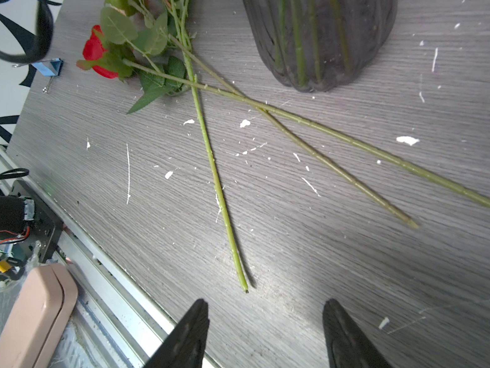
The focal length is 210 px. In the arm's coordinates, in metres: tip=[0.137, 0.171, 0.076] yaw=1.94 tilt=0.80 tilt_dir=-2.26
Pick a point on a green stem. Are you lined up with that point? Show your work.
Green stem: pixel (185, 39)
Going straight down, the gripper lands at: (308, 279)
Offset right in the picture ≈ -0.135 m
Offset up in the picture ≈ 0.246 m
Picture right, in the arm's axes = (cos(yaw), sin(yaw)) = (cos(1.94), sin(1.94)) = (-0.361, 0.933)
Picture up, in the arm's axes = (-sin(yaw), cos(yaw)) = (-0.933, -0.361)
Move = offset right × picture right + offset up × picture up = -0.135 × (-0.361, 0.933) + 0.246 × (-0.933, -0.361) = (-0.181, -0.215) m
New position = tip + move = (0.137, 0.171) + (-0.181, -0.215) = (-0.044, -0.044) m
Distance to move = √((-0.181)² + (-0.215)²) = 0.281 m
Lined up (within 0.02 m)? 0.281 ≥ 0.02, so no
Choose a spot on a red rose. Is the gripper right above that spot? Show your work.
Red rose: pixel (94, 50)
Going straight down, the gripper lands at: (308, 279)
Offset right in the picture ≈ -0.252 m
Offset up in the picture ≈ 0.249 m
Picture right, in the arm's axes = (cos(yaw), sin(yaw)) = (cos(1.94), sin(1.94)) = (-0.361, 0.933)
Picture up, in the arm's axes = (-sin(yaw), cos(yaw)) = (-0.933, -0.361)
Move = offset right × picture right + offset up × picture up = -0.252 × (-0.361, 0.933) + 0.249 × (-0.933, -0.361) = (-0.141, -0.325) m
New position = tip + move = (0.137, 0.171) + (-0.141, -0.325) = (-0.004, -0.154) m
Distance to move = √((-0.141)² + (-0.325)²) = 0.354 m
Lined up (within 0.02 m)? 0.354 ≥ 0.02, so no
